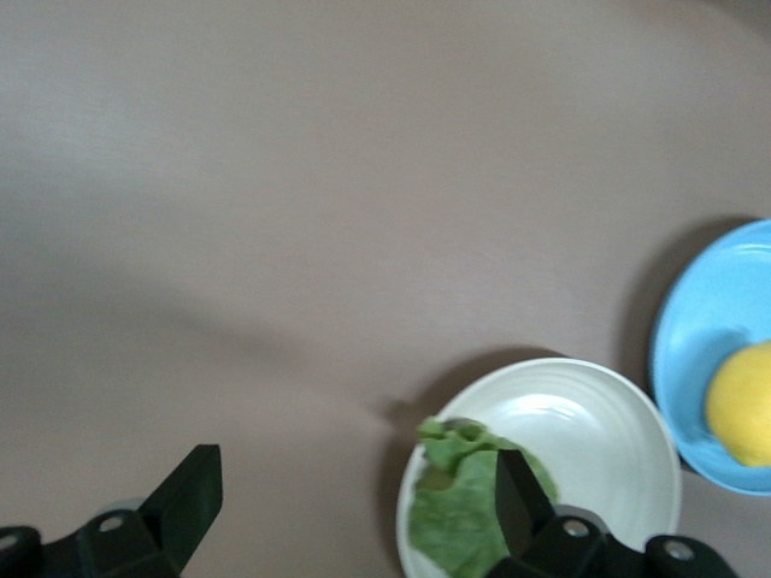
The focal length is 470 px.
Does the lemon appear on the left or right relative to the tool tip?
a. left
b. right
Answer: b
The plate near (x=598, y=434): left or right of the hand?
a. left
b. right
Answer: b
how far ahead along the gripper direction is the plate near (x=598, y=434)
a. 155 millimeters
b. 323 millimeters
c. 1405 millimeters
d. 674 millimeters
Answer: a
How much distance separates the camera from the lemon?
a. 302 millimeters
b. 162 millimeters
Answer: a
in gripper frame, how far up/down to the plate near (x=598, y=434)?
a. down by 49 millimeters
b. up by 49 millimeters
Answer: a
